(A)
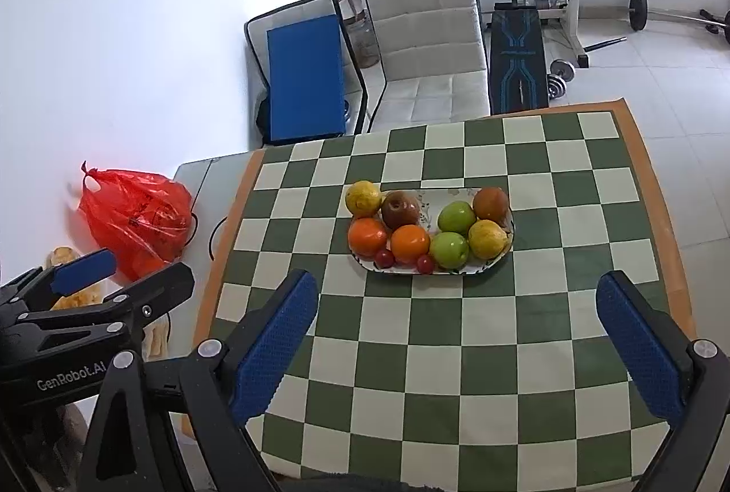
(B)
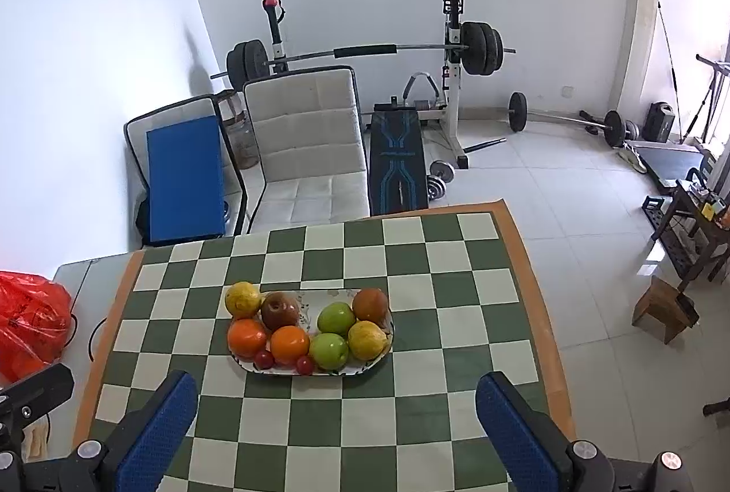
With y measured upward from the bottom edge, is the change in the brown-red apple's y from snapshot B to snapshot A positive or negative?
positive
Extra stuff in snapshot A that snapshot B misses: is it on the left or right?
left
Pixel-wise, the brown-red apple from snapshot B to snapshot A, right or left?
right
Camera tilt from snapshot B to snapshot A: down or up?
down
